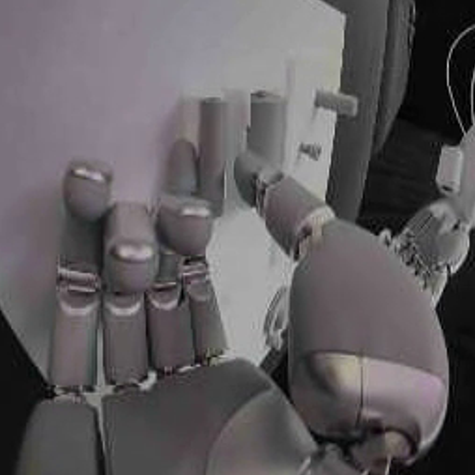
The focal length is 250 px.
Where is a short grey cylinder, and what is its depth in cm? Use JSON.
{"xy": [268, 109], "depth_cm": 14.5}
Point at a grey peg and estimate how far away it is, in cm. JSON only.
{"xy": [346, 105], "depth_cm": 22.0}
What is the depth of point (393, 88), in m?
0.902
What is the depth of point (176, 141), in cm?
13.4
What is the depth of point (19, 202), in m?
0.079
